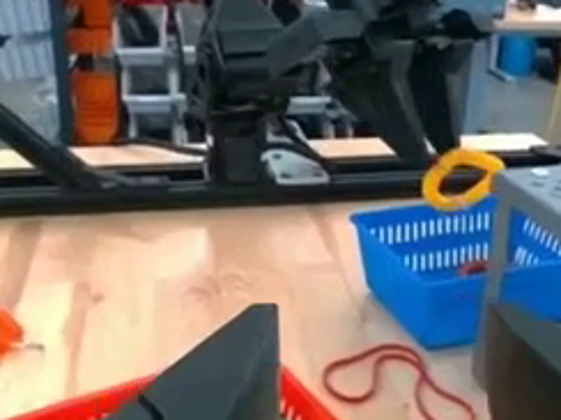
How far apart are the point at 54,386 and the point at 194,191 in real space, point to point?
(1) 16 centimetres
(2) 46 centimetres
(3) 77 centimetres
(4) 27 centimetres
4
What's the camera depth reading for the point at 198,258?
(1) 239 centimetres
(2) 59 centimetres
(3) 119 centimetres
2
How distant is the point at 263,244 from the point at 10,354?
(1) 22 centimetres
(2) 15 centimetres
1
